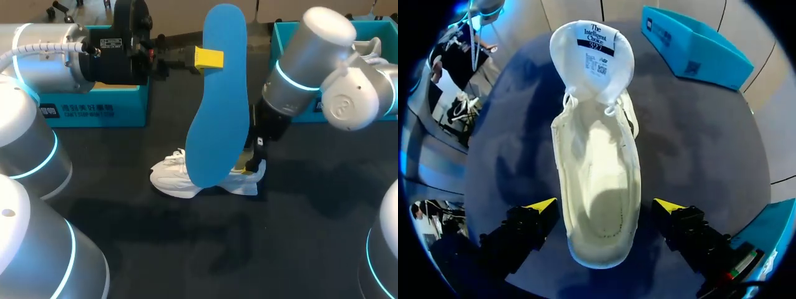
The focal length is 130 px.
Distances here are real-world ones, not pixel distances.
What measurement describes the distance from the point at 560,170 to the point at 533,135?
6.67 inches

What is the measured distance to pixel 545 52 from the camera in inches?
14.09

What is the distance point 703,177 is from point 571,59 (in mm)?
257

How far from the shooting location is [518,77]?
1.042ft

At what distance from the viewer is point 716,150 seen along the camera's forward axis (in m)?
0.20

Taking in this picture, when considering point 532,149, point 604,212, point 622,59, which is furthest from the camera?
point 532,149

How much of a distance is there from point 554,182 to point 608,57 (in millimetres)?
192

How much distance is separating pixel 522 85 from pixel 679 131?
432 mm

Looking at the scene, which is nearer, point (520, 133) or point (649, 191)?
point (649, 191)

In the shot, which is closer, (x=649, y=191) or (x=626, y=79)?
(x=626, y=79)

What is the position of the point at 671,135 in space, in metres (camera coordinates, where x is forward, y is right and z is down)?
(0.212, 0.118, -0.032)

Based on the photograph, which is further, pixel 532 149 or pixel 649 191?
pixel 532 149

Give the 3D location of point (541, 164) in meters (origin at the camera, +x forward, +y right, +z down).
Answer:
(0.213, -0.113, 0.021)

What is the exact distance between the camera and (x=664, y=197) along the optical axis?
7.15 inches

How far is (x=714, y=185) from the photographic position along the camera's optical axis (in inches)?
6.92

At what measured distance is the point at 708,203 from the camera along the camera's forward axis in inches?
6.59

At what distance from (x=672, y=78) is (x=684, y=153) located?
197 mm

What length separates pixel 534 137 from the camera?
0.23 m

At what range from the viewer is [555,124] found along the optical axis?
3.72 inches

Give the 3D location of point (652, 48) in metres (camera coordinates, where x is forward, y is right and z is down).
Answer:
(0.310, 0.155, -0.345)

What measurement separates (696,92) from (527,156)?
40.9 cm

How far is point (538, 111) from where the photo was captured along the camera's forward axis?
0.828 feet

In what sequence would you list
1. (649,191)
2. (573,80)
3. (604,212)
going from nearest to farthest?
(573,80)
(604,212)
(649,191)
